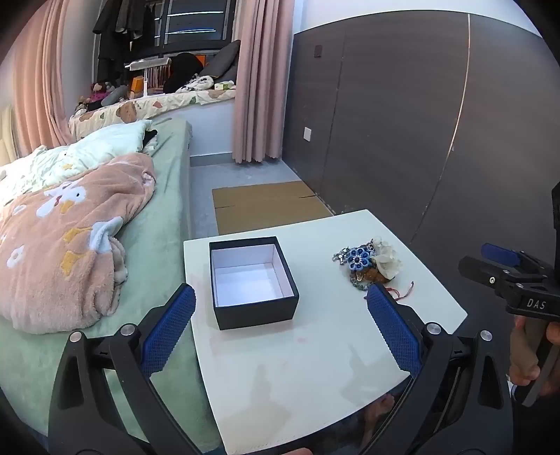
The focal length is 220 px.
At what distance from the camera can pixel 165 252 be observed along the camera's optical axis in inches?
14.16

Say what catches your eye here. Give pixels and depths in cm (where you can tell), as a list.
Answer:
- white table (315, 357): 23.7 cm
- pink blanket (67, 242)
- black box (254, 282): 32.7 cm
- bed (165, 224): 42.6 cm
- dark wardrobe wall (420, 123): 61.7 cm

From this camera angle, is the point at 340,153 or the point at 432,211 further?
the point at 340,153

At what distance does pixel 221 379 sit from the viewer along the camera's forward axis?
0.20 metres

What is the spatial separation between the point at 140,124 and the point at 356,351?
1.08 m

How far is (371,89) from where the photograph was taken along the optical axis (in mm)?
795

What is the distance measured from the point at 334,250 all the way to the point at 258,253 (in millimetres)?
153

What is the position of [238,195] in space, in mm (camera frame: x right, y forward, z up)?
(-269, 1377, 190)

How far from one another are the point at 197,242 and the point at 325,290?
244mm

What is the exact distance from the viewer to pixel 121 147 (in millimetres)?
606

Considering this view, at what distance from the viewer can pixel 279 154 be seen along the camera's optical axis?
1804mm

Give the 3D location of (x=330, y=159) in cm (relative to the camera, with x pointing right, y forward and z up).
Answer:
(30.1, 122.8, 38.9)

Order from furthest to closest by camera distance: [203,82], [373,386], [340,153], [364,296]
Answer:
[203,82] → [340,153] → [364,296] → [373,386]

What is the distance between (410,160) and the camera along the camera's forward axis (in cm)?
70.9

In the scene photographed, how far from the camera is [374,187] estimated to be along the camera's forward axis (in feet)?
3.07

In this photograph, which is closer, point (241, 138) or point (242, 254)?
point (242, 254)

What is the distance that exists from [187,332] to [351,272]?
27.9 centimetres

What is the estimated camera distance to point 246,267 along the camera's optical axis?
0.35 meters
